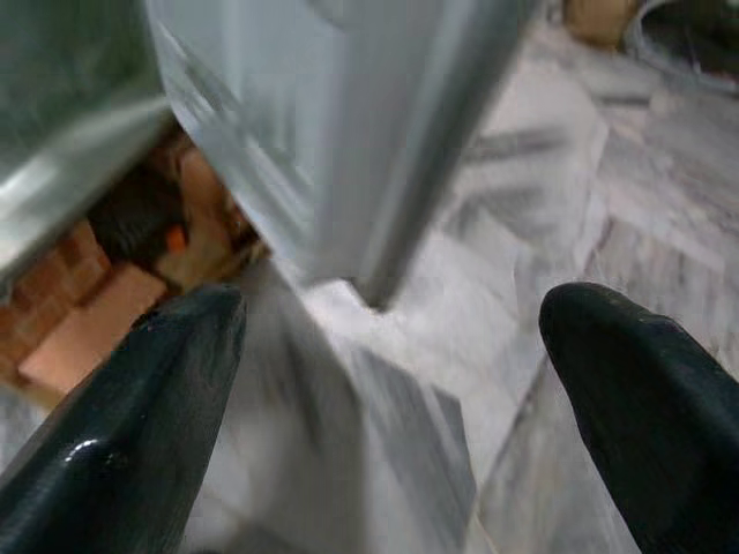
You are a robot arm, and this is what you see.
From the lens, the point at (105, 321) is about 0.710 meters away.
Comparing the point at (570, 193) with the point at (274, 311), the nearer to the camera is the point at (274, 311).
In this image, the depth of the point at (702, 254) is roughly 1.186 meters.
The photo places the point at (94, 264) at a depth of 0.713 meters.
